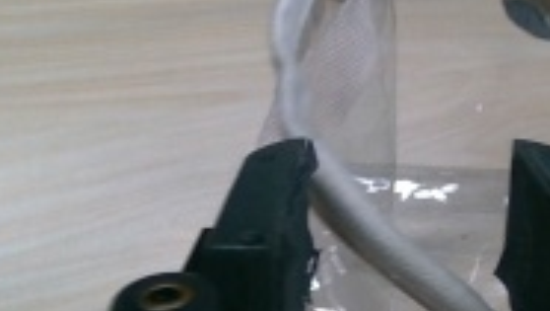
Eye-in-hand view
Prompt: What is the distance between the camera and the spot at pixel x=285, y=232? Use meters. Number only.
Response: 0.081

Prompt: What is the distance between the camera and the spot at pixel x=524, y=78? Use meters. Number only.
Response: 0.369

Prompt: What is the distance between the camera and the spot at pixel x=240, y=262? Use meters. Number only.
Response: 0.076

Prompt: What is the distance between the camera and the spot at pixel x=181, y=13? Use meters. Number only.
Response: 0.350

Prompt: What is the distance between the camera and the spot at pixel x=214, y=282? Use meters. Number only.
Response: 0.075

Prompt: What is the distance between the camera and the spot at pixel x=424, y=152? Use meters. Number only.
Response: 0.332

